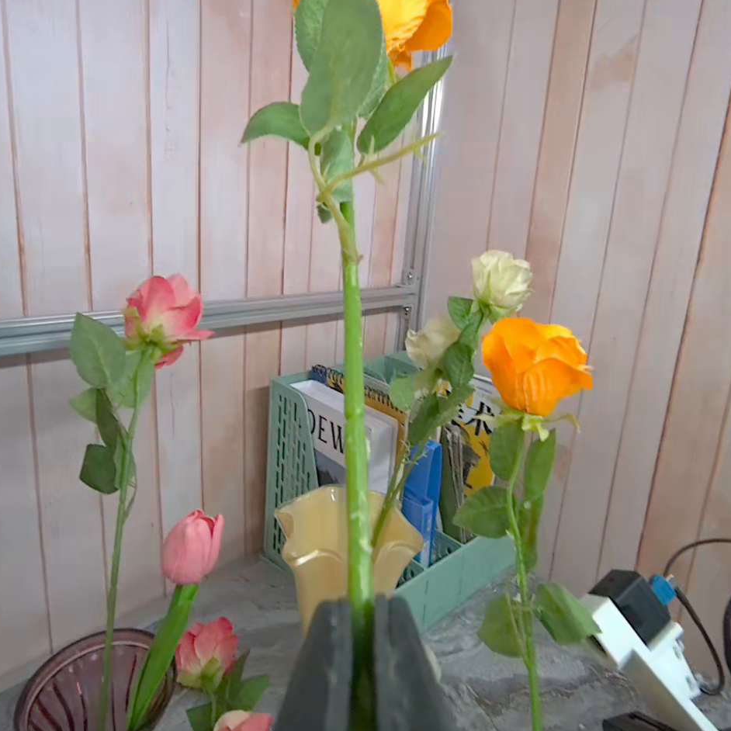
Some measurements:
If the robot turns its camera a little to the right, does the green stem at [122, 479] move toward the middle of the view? No.
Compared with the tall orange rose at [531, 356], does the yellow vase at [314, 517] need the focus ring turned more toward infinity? Yes.
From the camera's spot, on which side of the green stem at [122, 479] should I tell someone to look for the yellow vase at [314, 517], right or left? Right.
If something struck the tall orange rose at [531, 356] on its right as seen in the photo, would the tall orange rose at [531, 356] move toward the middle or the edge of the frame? The middle.
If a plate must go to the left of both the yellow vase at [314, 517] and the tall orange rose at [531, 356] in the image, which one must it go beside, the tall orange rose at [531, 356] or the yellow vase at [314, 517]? The yellow vase.
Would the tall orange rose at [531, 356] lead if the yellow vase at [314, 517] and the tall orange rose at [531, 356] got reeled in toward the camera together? Yes.
